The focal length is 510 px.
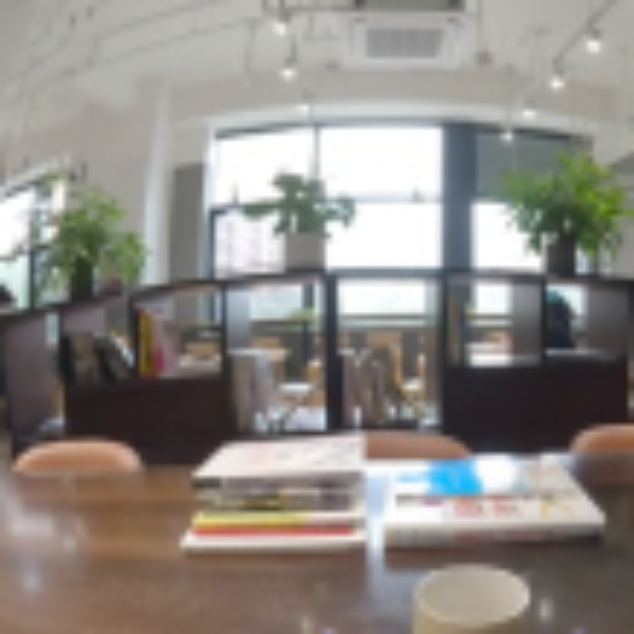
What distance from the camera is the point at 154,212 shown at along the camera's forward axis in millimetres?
6046

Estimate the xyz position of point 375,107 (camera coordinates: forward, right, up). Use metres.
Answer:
(6.004, 0.561, 2.661)

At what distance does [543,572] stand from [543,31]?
5548 millimetres

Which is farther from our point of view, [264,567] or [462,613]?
[264,567]

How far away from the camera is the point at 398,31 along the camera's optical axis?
3296 mm

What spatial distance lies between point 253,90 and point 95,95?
2.04 metres

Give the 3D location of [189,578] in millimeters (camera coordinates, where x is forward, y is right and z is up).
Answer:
(523, -164, -285)

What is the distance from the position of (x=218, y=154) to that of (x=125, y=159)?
4.406 ft

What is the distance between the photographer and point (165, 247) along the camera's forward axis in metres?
6.49

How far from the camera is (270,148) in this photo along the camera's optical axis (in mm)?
6581

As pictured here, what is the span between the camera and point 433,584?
1.049 feet

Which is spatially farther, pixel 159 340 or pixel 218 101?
pixel 218 101

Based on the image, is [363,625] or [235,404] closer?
[363,625]

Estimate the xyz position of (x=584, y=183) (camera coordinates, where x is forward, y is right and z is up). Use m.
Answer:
(1.702, 0.957, 0.559)

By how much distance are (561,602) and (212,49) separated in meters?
6.10

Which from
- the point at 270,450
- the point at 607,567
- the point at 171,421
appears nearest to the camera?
the point at 607,567

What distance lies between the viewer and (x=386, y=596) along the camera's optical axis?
0.45m

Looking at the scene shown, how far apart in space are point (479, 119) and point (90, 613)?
6834 millimetres

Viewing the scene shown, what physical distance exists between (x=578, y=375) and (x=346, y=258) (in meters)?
4.91

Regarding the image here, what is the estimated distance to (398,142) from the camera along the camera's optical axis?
6364mm

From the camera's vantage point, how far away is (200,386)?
180.6 cm

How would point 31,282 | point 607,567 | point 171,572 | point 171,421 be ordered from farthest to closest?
point 31,282 → point 171,421 → point 171,572 → point 607,567

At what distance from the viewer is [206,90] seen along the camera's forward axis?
605.5cm
